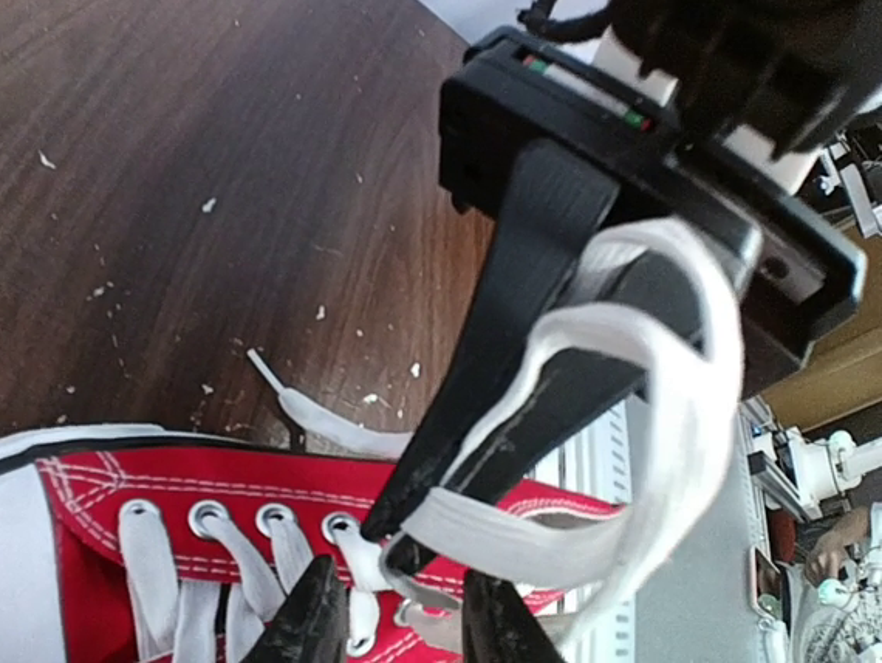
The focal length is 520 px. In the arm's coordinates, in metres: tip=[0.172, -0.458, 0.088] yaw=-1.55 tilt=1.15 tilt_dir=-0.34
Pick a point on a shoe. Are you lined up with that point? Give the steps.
Shoe: pixel (93, 542)
Going straight down, the gripper lands at: (405, 577)
Error right in the image: about -0.054 m
Error up in the image: about 0.000 m
Image right, in the arm's axes = (cos(yaw), sin(yaw)) = (cos(-1.55), sin(-1.55)) = (0.021, -1.000)
Image up, in the arm's axes = (-sin(yaw), cos(yaw)) = (1.000, 0.021)
Move = error right * image right + error up * image up = -0.054 * (0.021, -1.000) + 0.000 * (1.000, 0.021) = (-0.001, 0.054) m
New position = tip + move = (0.172, -0.458) + (-0.001, 0.054) = (0.171, -0.404) m
Length of the move = sqrt((-0.001)^2 + 0.054^2) = 0.054 m
Lined up (within 0.02 m)? 0.054 >= 0.02, so no
